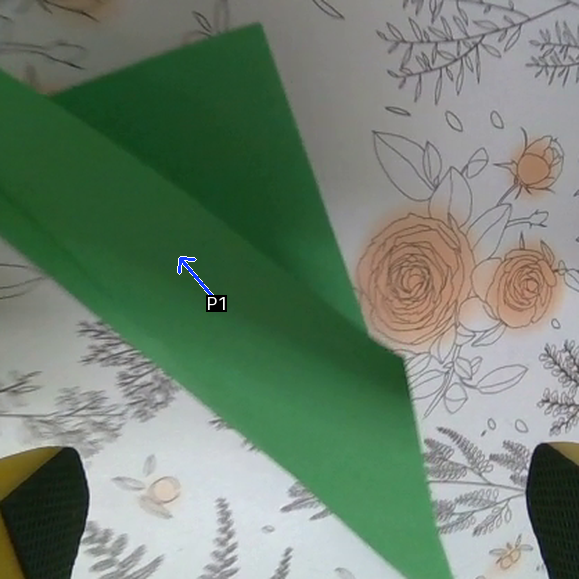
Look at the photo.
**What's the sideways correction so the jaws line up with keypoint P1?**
Probably 28 millimetres to the left.

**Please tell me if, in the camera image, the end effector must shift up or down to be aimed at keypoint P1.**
Go up.

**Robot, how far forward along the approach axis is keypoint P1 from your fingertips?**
41 millimetres ahead.

